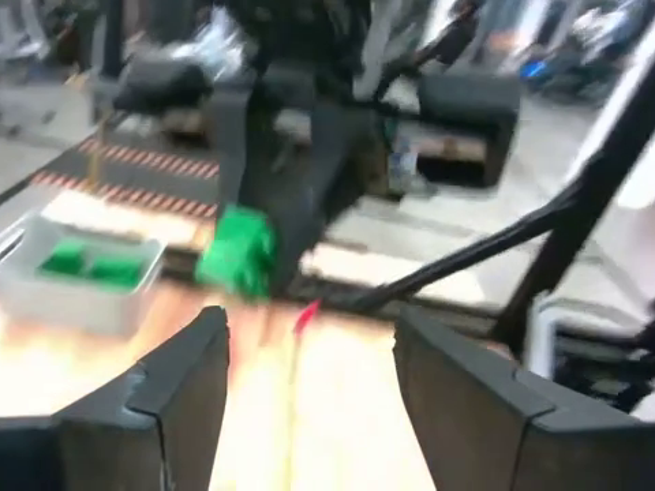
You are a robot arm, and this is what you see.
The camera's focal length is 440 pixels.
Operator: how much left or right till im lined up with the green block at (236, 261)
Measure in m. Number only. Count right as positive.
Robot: -0.024
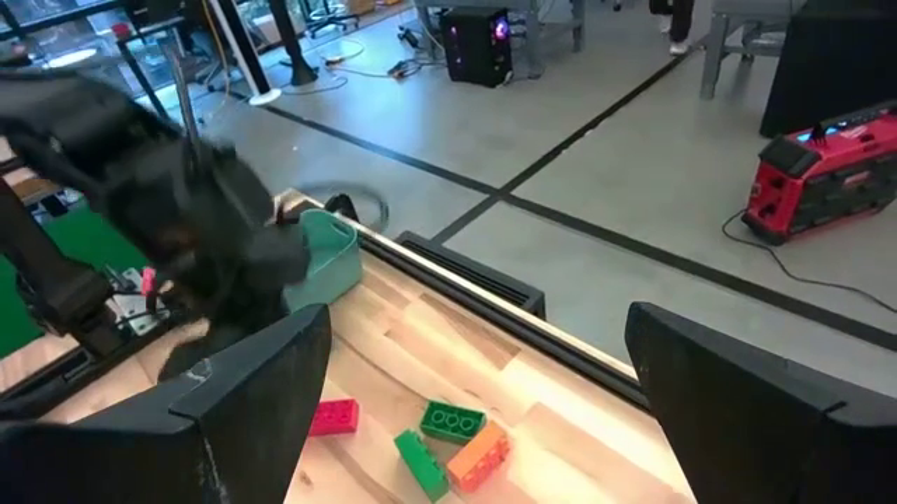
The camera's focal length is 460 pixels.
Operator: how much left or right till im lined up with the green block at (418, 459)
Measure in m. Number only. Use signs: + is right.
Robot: -0.039
